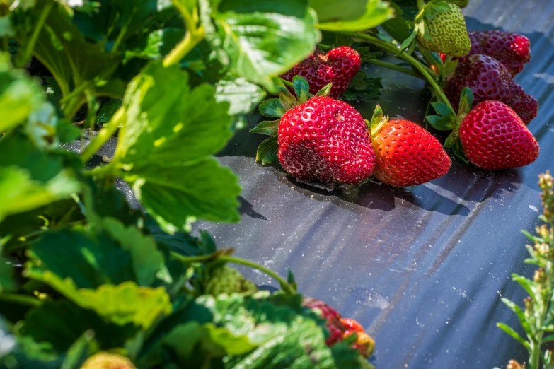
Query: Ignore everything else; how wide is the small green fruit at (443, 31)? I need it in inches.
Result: About 1.1 inches.
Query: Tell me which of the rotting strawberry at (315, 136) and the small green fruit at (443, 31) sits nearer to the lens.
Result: Closer: the rotting strawberry
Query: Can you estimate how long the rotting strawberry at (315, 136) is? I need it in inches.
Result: 2.3 inches.
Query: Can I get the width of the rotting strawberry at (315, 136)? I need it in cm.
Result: Probably around 4.0 centimeters.
